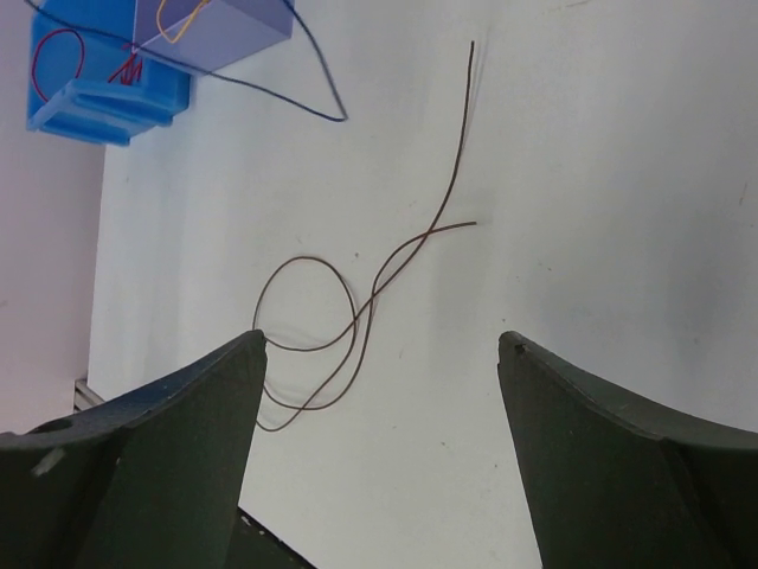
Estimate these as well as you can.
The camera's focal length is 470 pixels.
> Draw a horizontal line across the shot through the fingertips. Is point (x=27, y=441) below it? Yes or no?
yes
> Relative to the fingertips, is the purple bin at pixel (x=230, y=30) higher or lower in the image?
higher
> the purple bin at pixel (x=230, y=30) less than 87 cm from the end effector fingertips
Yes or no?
yes
